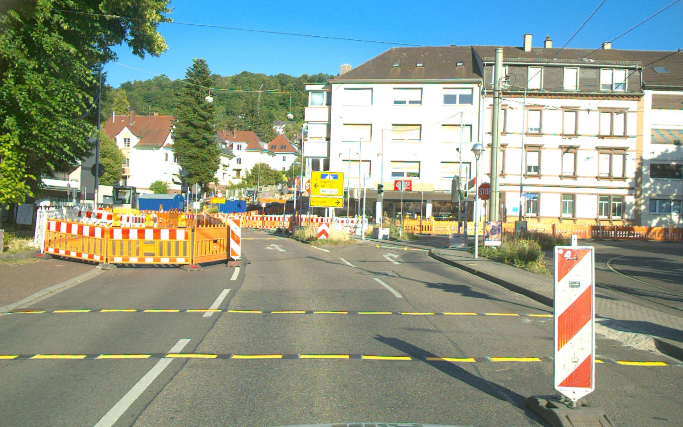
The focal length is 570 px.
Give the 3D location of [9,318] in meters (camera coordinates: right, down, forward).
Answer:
(-4.85, 1.48, 8.25)

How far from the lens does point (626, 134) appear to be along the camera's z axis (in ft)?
156

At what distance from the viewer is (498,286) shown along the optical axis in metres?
12.5

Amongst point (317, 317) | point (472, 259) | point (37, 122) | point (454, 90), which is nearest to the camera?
point (317, 317)

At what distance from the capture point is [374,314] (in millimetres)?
8734

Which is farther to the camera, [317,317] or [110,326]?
[317,317]

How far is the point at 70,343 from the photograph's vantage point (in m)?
6.55

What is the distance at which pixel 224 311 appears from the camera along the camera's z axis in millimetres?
8694

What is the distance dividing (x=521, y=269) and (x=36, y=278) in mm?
11932

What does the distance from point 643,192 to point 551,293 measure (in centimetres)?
4210

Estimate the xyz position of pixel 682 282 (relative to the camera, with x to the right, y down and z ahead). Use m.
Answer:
(8.97, 1.85, 15.38)

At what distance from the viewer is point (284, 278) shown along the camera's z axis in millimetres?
13150

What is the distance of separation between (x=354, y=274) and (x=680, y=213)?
4300 centimetres

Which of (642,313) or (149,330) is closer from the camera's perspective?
(149,330)

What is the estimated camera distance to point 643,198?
156 feet

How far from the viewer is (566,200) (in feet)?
157

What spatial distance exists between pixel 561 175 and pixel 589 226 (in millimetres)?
7258

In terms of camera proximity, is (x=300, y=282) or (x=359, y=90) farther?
(x=359, y=90)

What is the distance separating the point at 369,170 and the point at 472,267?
33.8 metres

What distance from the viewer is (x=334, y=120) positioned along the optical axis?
49848 mm

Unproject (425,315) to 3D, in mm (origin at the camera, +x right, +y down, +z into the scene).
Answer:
(1202, 1532, 8798)

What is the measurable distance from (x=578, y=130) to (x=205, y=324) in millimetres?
45906

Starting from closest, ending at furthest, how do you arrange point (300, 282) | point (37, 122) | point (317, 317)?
point (317, 317) < point (300, 282) < point (37, 122)
